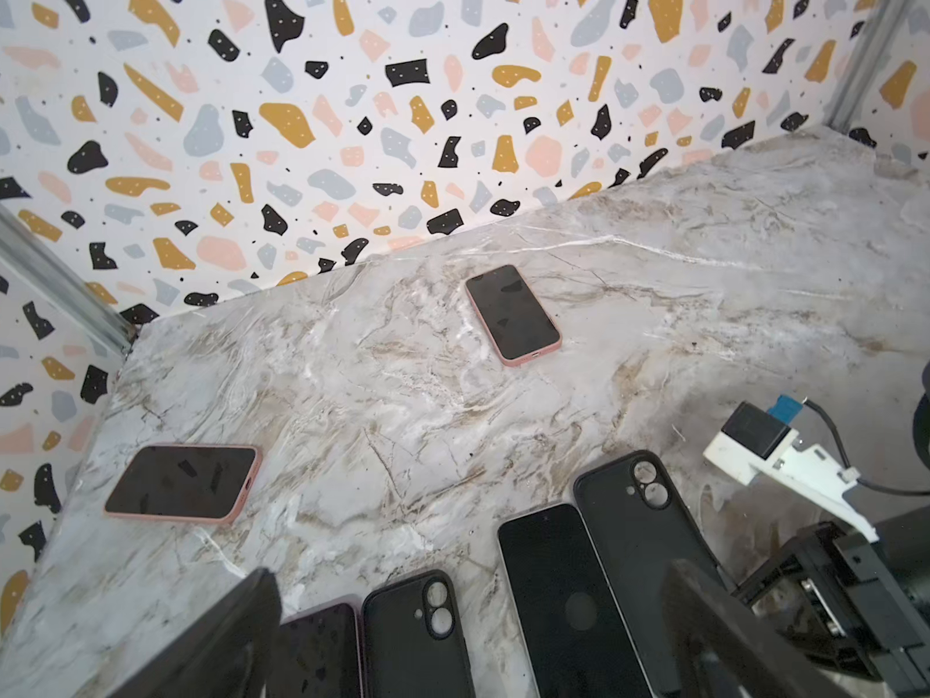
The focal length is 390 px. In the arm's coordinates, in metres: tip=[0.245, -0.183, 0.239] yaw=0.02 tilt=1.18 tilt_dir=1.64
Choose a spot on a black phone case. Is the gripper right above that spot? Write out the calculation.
Black phone case: at (415, 665)
Where the gripper would land: (508, 682)
Gap right in the picture ~ -0.065 m
Gap up in the picture ~ 0.011 m
Picture right, in the arm's axes = (cos(yaw), sin(yaw)) = (cos(0.02), sin(0.02)) = (1.000, 0.020)
Picture up, in the arm's axes = (-sin(yaw), cos(yaw)) = (-0.020, 1.000)
Move = gap right * picture right + gap up * picture up = -0.065 * (1.000, 0.020) + 0.011 * (-0.020, 1.000) = (-0.065, 0.010) m
Target = tip + move = (0.245, -0.183) + (-0.065, 0.010) = (0.180, -0.173) m
Length of the move = sqrt((-0.065)**2 + 0.010**2) = 0.066 m
Lined up (within 0.02 m)? 0.066 >= 0.02, so no
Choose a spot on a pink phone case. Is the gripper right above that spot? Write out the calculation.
Pink phone case: at (241, 498)
Where the gripper would land: (508, 682)
Gap right in the picture ~ -0.251 m
Gap up in the picture ~ 0.143 m
Picture right, in the arm's axes = (cos(yaw), sin(yaw)) = (cos(0.02), sin(0.02)) = (1.000, 0.020)
Picture up, in the arm's axes = (-sin(yaw), cos(yaw)) = (-0.020, 1.000)
Move = gap right * picture right + gap up * picture up = -0.251 * (1.000, 0.020) + 0.143 * (-0.020, 1.000) = (-0.254, 0.138) m
Target = tip + move = (0.245, -0.183) + (-0.254, 0.138) = (-0.009, -0.045) m
Length of the move = sqrt((-0.254)**2 + 0.138**2) = 0.289 m
Lined up (within 0.02 m)? 0.289 >= 0.02, so no
